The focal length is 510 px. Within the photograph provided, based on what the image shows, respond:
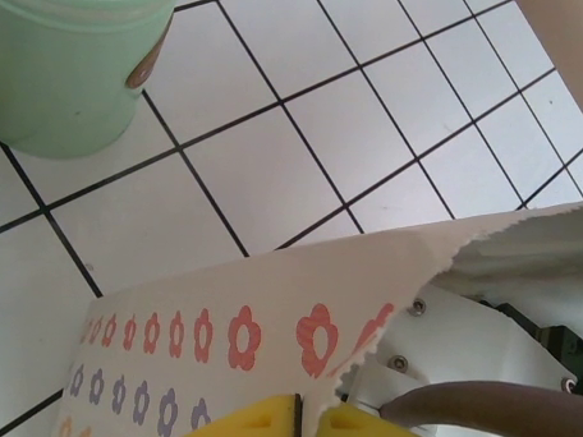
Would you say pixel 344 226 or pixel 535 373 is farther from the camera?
pixel 344 226

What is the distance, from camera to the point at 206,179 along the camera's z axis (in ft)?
1.201

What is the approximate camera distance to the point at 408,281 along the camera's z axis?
8.8cm

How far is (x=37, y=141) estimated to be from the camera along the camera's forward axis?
11.84 inches

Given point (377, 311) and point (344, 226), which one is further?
point (344, 226)

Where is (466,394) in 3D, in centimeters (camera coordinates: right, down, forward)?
(2.8, 2.9, 8.1)

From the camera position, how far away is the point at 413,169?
0.464 metres

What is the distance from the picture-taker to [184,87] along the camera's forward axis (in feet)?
1.248

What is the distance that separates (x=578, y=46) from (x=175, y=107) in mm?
550

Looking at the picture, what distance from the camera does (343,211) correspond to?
41.3 cm

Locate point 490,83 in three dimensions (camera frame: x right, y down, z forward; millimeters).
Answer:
(217, -147, 554)

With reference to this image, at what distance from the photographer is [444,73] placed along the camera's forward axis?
52.3cm

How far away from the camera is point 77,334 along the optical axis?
29.9 centimetres

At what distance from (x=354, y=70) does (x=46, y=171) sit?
0.913 feet

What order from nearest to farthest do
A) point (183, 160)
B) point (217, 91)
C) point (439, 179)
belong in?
point (183, 160), point (217, 91), point (439, 179)

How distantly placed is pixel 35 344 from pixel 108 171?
117mm

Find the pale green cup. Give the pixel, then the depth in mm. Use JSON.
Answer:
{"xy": [55, 56], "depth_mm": 225}

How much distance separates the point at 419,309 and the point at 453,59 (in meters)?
0.454
